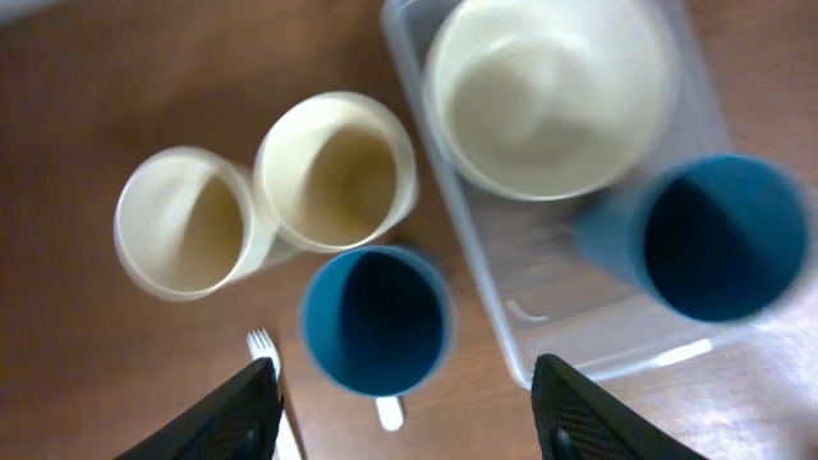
In the photo, does the blue cup located at (697, 234) appear to the left of the hand? True or false? -> False
The white fork: how far in front of the fingers, along the direction the hand points? Reply in plain English. -> Looking down the gripper's axis, the fingertips are behind the white fork by 10.3 inches.
Project the fingertip-to-blue cup located at (697, 234) vector onto the approach axis: how long is it? Reply in plain English. -> In the gripper's forward direction, the gap from the tips to the blue cup located at (697, 234) measures 8.3 inches.
Relative to the gripper, how far over to the left or right is the white fork? Reply in plain English. -> The lateral move that lines the hand up with the white fork is 6.1 inches left.
